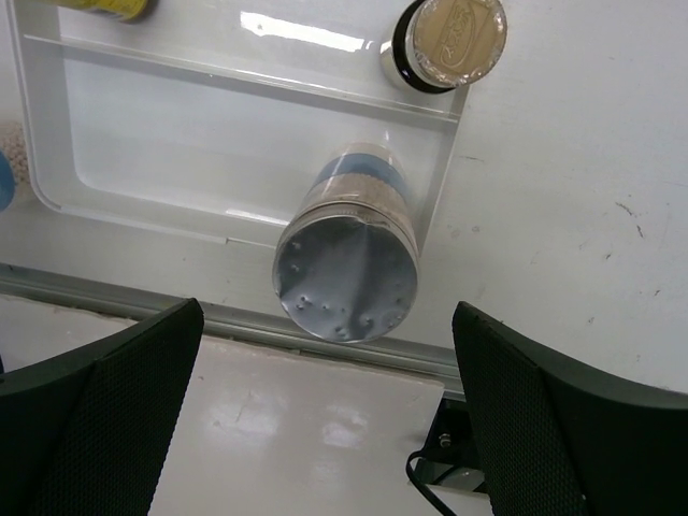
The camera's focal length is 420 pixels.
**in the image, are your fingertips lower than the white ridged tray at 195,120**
Yes.

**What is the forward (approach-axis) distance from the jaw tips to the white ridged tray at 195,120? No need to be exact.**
About 18 cm along the axis.

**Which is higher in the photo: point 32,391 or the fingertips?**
The fingertips are higher in the photo.

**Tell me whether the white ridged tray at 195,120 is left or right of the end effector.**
Hmm, left.

